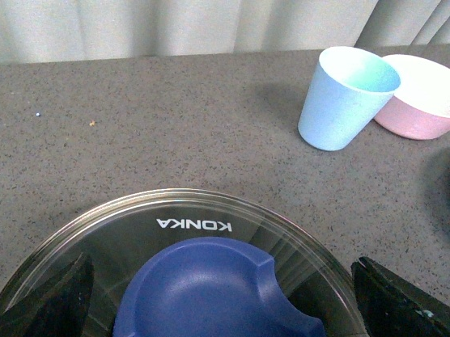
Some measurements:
> Does the pale blue cup lie to the left of the gripper? Reply YES or NO.
NO
> When the lid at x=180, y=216 is moved to the pale blue cup, does it go right or left in the photo?
Right
> Determine whether the lid is down or up from the pale blue cup in the image.
Down
